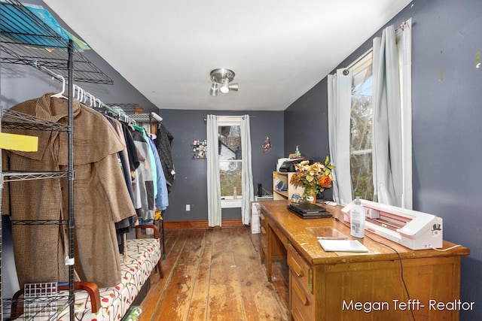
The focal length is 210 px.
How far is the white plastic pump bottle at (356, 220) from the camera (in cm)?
121.5
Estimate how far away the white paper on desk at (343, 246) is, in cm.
107.8
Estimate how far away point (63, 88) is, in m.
1.162
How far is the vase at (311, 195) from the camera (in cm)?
206.8
